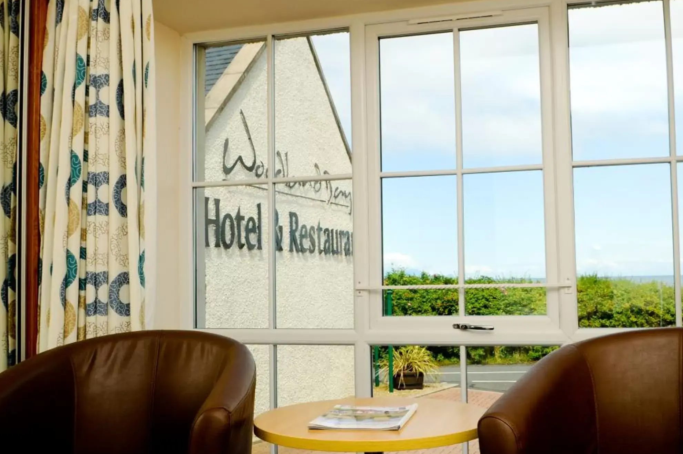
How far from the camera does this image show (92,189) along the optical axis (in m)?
2.86

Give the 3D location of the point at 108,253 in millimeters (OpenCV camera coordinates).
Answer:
(-904, 102, 2856)

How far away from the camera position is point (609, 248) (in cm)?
291

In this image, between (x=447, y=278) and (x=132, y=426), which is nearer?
(x=132, y=426)

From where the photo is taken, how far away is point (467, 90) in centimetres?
311

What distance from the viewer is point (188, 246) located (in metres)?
3.52

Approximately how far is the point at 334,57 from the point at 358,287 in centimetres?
109

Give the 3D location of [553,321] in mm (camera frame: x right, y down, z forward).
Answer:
(875, 390, 2917)

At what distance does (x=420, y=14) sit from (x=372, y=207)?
882mm

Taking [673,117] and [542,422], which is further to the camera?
[673,117]

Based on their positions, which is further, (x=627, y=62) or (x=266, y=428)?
(x=627, y=62)

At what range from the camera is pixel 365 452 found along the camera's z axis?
71.4 inches

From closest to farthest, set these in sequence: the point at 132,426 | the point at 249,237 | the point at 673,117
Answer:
the point at 132,426
the point at 673,117
the point at 249,237

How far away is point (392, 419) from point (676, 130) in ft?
5.77

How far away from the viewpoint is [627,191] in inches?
114

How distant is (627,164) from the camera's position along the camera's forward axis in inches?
114

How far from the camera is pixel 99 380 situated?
2.41 m

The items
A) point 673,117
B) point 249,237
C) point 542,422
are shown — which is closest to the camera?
point 542,422

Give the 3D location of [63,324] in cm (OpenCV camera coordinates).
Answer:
(-107, 38, 284)

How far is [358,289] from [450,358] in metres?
0.50

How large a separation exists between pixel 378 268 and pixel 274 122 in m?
0.85

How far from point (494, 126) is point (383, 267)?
0.78 metres

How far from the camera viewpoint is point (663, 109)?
2.87m
